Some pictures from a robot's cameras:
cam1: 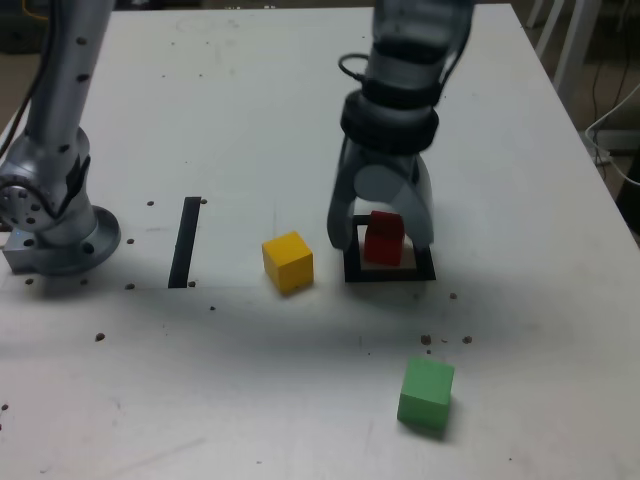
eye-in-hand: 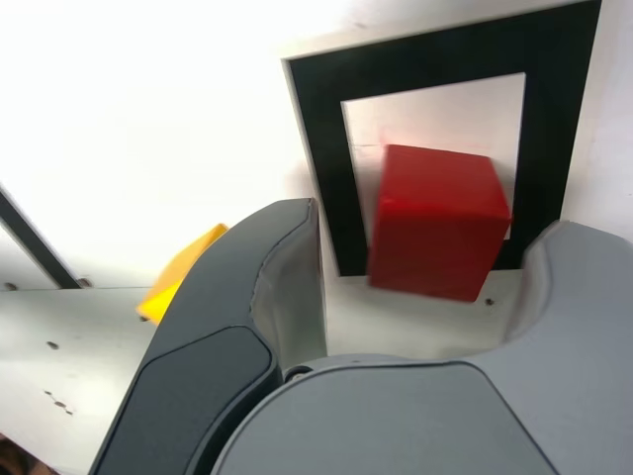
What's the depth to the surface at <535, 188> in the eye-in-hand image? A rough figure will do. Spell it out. one hundred fifty millimetres
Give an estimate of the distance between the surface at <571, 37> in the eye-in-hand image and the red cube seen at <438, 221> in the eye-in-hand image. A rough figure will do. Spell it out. sixty-nine millimetres
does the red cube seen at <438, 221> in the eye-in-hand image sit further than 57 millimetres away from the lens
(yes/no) yes
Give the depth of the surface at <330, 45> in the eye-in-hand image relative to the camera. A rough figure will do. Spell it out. one hundred thirty-one millimetres
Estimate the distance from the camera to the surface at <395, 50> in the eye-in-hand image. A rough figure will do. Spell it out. one hundred twenty-eight millimetres
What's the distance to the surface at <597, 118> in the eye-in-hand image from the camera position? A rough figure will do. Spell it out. one hundred thirty millimetres
